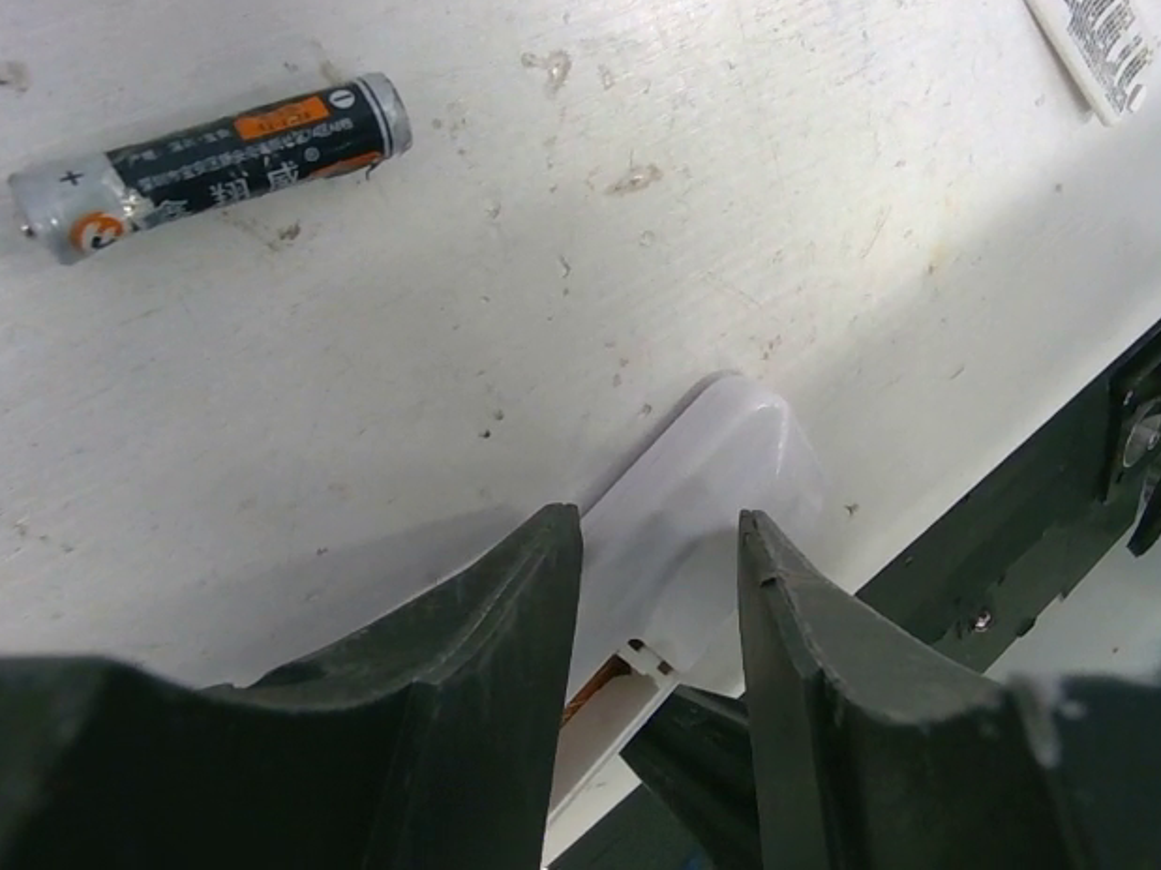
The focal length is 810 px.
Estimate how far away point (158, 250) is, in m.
0.099
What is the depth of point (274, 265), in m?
0.108
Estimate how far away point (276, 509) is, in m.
0.123
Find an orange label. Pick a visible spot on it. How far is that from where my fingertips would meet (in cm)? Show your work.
Where the fingertips would meet: pixel (657, 522), depth ≈ 14.9 cm
Orange label: pixel (295, 115), depth ≈ 9.5 cm
Forward = object depth - fingertip depth = 9.5 - 14.9 = -5.4 cm
Right of the fingertips ≈ -4.1 cm
Down from the fingertips ≈ -5.4 cm
Total distance = √(forward² + right² + down²) = √((-5.4)² + (-4.1)² + (-5.4)²) = 8.7 cm
